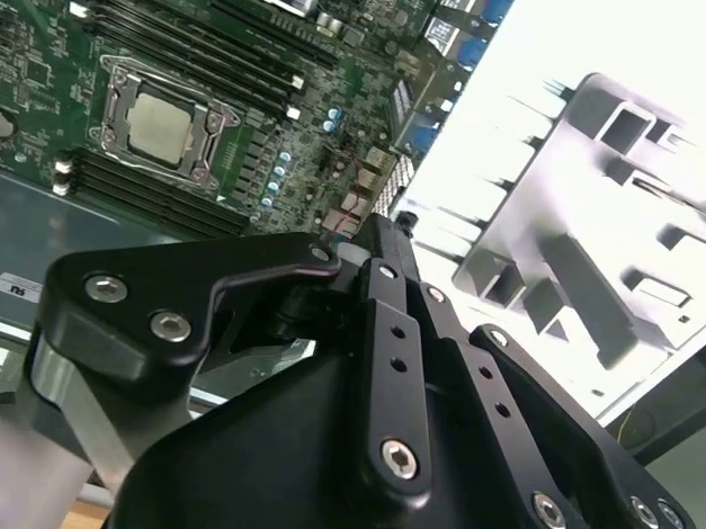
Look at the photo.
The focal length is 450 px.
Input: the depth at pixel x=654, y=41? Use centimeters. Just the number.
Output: 30.8
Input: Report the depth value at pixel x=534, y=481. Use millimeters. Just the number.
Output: 70
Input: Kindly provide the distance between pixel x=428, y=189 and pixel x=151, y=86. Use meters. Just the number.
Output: 0.233
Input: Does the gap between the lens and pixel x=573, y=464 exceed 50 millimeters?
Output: yes
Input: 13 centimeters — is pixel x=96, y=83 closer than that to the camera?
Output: no
